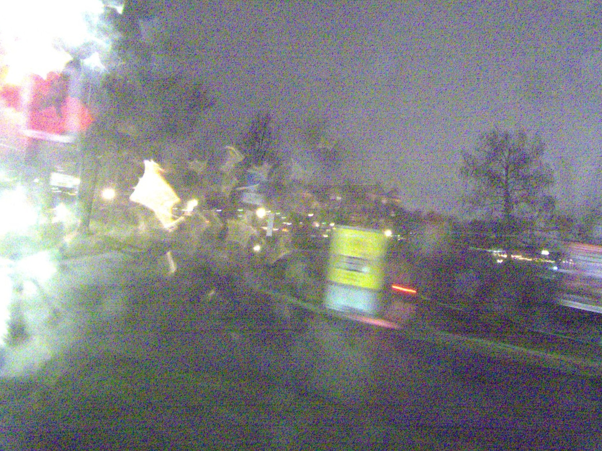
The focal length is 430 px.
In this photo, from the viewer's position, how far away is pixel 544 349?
6665 millimetres

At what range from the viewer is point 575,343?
770 centimetres

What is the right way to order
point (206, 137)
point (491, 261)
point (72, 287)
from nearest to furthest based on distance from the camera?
point (72, 287)
point (491, 261)
point (206, 137)

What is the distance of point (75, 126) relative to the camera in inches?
232

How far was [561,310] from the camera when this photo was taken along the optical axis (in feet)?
25.4

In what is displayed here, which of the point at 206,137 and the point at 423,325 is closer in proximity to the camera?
the point at 423,325

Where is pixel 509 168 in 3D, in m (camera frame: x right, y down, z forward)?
(16.14, -4.25, 32.41)

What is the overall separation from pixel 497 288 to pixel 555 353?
2.83 meters

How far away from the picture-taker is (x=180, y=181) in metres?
40.9

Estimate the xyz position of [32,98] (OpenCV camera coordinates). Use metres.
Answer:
(-3.42, -1.56, 5.62)

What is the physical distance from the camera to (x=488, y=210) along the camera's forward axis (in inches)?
1343

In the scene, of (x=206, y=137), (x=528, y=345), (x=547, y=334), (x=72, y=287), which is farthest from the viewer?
(x=206, y=137)

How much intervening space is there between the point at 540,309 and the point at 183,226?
115ft

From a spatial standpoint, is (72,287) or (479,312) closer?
(72,287)

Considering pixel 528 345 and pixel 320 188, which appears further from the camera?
pixel 320 188

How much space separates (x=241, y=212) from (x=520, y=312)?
7.69m

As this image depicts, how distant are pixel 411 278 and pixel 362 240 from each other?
6.20 meters

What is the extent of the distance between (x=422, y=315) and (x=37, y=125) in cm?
741

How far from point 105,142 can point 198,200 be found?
20674 millimetres

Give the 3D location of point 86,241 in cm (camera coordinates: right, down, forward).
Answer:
(-765, 53, 1546)

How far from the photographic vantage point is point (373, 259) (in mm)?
7128

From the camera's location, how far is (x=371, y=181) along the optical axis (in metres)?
7.31

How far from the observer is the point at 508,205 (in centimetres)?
3317
